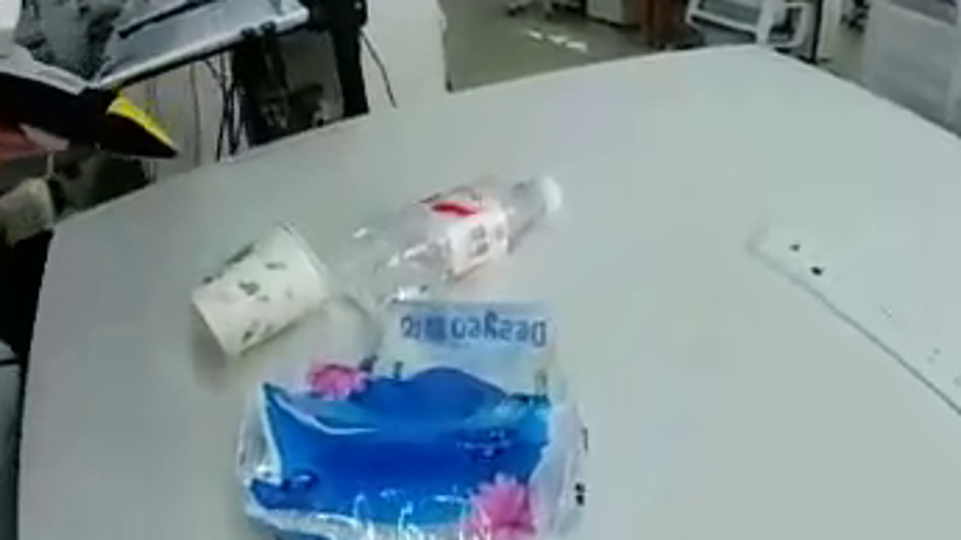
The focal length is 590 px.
To narrow the gap between the strip and the packets near (419, 457) by nudging only the packets near (419, 457), which side of the packets near (419, 457) do you touch, left or right, in the camera's view? Left.
Suppose the robot picks up the packets near (419, 457), then the strip. Which way does its hand move between the picks, left or right? Right.
Which direction should the cup be pushed, away from the camera or toward the camera, so it ends up the same distance from the lens as the packets near (419, 457)? Toward the camera.
Switching sharp focus from the packets near (419, 457) to the cup, should the focus distance move nearer or farther? Farther.
If you slide a card upward over the picture from the bottom, which of the cup or the packets near (419, 457) disappears sooner? The packets.
